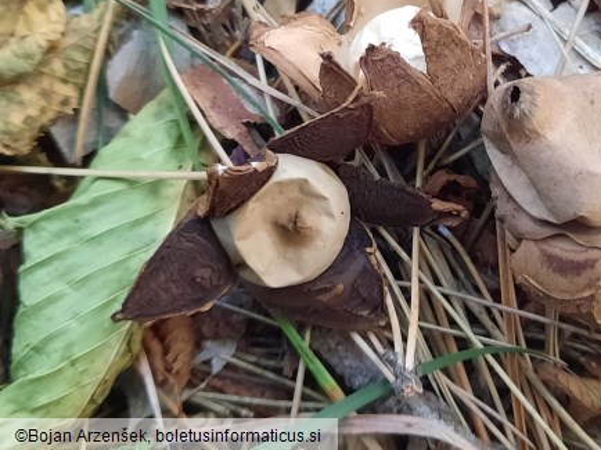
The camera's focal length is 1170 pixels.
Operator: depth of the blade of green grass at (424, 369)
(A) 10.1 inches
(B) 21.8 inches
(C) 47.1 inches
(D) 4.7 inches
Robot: (A)
